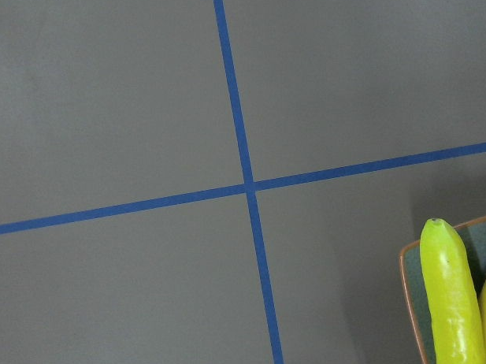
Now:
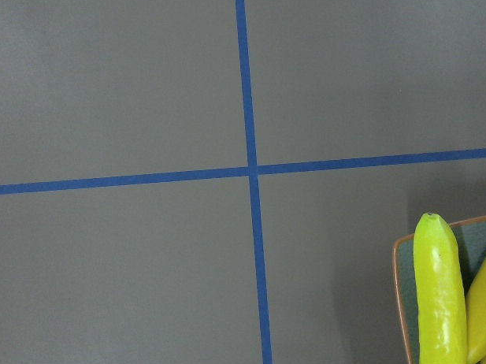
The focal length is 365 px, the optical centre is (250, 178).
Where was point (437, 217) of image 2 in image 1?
[442, 222]
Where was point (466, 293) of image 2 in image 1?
[479, 295]
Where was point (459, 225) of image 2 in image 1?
[465, 226]
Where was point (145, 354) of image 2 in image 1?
out of view
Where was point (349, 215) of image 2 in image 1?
[352, 224]
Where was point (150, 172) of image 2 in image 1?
[146, 198]
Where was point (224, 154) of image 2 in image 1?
[218, 173]
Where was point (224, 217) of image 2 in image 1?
[225, 237]
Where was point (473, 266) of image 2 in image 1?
[483, 266]
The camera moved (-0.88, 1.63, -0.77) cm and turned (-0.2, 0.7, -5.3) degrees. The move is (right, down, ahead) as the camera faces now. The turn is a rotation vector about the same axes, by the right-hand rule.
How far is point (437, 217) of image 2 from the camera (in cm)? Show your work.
Match in image 1: (442, 222)
Lens distortion: small
With the camera's turn undone = (442, 222) rotated by (0.2, -0.7, 5.3) degrees = (431, 238)
Shift in y = 238 − 217 = 21 px
Pixels from centre = 238 − 178 = 60 px
Depth = (focal length × move down − pixels from centre × move ahead) / shift = (365 × 1.63 − 60 × (-0.77)) / 21 = (594.95 − (-46.2)) / 21 = 641.15 / 21 = 30.5 cm
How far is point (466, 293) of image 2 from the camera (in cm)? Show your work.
Match in image 1: (479, 295)
Lens distortion: small
With the camera's turn undone = (479, 295) rotated by (0.2, -0.7, 5.3) degrees = (461, 313)
Shift in y = 313 − 293 = 20 px
Pixels from centre = 313 − 178 = 135 px
Depth = (focal length × move down − pixels from centre × move ahead) / shift = (365 × 1.63 − 135 × (-0.77)) / 20 = (594.95 − (-103.95)) / 20 = 698.9 / 20 = 34.9 cm
